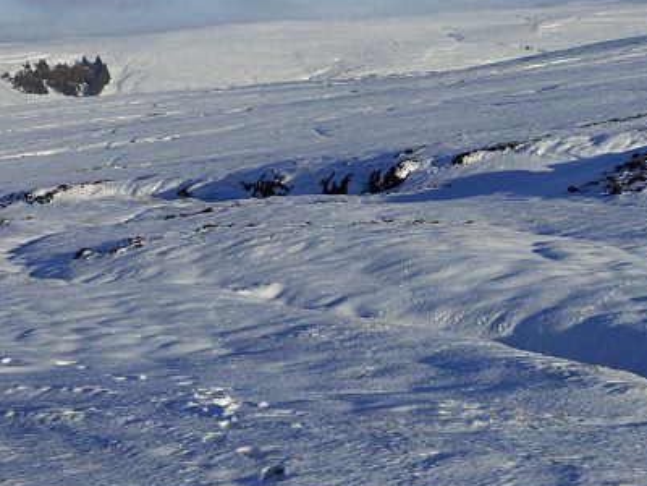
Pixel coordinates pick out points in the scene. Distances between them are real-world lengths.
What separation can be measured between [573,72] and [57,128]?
25.0 meters

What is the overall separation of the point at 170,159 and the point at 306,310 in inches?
798

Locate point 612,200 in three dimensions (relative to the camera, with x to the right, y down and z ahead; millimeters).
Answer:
(5411, -802, 17742)

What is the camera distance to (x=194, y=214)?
69.6 feet

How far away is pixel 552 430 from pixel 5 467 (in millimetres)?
4001

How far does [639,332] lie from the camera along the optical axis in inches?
389

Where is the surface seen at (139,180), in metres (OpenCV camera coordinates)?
(-5.41, -1.84, 28.43)

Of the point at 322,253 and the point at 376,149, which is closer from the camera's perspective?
the point at 322,253

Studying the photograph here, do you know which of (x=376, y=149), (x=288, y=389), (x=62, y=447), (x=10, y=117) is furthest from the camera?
(x=10, y=117)

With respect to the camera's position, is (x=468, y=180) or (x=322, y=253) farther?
(x=468, y=180)

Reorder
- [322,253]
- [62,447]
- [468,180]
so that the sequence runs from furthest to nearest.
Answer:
[468,180], [322,253], [62,447]

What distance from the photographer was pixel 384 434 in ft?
23.3

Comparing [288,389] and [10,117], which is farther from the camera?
[10,117]

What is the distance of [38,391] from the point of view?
9.22 meters

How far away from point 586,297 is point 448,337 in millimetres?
1905

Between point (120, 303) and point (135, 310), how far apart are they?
62 centimetres

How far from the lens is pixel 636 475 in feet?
20.0

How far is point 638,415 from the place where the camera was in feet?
24.2

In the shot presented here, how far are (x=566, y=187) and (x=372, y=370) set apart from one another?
11630mm

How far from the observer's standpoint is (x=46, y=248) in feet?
63.3

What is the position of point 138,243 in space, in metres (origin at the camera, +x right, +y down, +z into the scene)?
(-3.40, 0.01, 17.76)

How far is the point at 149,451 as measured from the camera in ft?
23.6

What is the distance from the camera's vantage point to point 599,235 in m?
14.8
